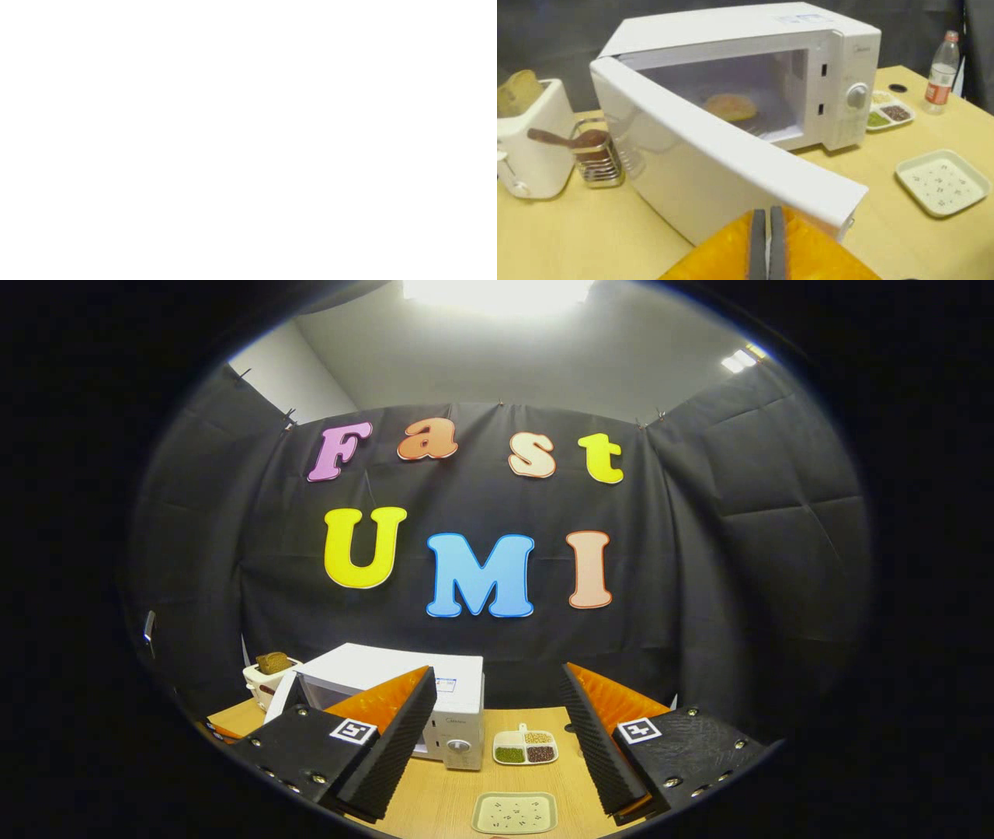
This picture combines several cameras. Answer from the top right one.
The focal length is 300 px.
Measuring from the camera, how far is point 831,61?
1.446 feet

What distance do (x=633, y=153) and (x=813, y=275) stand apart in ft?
0.979

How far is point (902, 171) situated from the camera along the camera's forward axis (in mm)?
503

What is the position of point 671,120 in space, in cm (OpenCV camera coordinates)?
(-5.6, -1.5, 21.9)

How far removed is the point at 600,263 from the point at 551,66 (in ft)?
1.916

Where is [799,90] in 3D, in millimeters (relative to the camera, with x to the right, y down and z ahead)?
(96, -100, 511)

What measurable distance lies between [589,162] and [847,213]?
469mm

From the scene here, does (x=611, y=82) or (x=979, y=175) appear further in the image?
(x=979, y=175)

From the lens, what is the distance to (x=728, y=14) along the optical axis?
1.664ft

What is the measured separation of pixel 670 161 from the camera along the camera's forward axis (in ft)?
0.824

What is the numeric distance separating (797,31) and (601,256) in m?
0.494

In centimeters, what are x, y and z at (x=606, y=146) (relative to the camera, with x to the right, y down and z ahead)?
(-23.9, 2.3, 47.1)

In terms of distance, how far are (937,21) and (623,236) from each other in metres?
1.255

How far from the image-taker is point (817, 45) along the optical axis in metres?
0.424

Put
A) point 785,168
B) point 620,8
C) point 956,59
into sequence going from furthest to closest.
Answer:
1. point 620,8
2. point 956,59
3. point 785,168

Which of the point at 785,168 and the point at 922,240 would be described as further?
the point at 922,240

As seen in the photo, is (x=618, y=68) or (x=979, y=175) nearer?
(x=618, y=68)

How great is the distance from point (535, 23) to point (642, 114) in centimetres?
62.3

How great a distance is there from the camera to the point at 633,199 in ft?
1.631

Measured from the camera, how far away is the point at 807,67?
1.494 ft

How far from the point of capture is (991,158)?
478mm

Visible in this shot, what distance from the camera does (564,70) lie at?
0.665m

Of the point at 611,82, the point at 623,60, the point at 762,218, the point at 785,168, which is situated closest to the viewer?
the point at 762,218
